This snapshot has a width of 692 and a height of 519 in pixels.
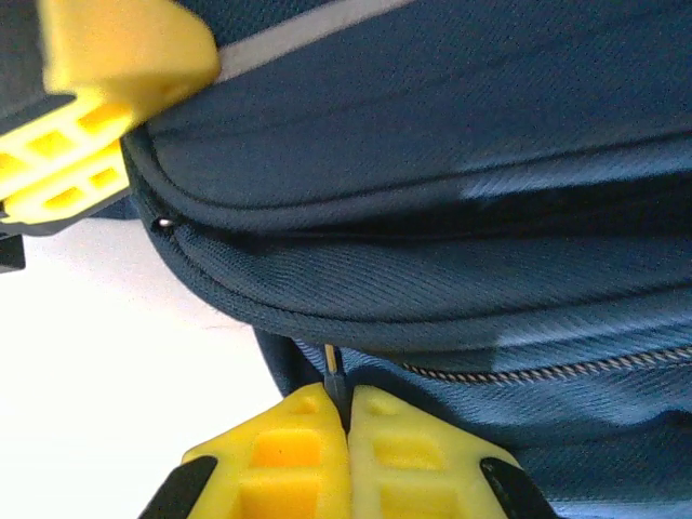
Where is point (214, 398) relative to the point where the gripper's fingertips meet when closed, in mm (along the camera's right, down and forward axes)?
(-73, 43, 140)

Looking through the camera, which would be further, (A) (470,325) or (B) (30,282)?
(B) (30,282)

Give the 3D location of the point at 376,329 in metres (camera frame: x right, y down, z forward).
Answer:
(0.006, 0.012, 0.073)

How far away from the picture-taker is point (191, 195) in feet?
0.29

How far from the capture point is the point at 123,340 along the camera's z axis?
0.856 feet

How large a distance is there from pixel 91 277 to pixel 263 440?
0.840ft

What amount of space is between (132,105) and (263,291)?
0.178ft

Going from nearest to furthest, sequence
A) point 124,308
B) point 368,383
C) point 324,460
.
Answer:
point 324,460 → point 368,383 → point 124,308

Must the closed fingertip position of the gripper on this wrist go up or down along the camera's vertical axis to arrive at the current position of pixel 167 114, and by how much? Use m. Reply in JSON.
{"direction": "up", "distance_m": 0.069}

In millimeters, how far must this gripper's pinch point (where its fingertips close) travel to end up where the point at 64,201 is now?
93

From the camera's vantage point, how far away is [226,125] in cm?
9.2

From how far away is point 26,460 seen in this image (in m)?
0.28

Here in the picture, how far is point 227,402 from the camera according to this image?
0.756 ft

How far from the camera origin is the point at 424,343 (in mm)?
71

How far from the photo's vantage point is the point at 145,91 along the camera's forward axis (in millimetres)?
93

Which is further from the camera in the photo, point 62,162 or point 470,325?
point 62,162

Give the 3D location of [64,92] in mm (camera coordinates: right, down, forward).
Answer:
(-53, -32, 80)

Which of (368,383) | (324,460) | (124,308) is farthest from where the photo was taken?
(124,308)

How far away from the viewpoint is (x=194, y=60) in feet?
0.32

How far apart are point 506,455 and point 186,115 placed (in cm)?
9.6

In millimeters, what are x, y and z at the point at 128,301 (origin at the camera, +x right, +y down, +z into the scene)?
(-134, 26, 263)

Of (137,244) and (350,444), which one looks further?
(137,244)

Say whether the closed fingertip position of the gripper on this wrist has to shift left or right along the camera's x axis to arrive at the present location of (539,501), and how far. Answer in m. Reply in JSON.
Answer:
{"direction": "right", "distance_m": 0.023}

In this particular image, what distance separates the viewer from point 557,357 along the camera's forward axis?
0.237 ft

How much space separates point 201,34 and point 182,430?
0.699 ft
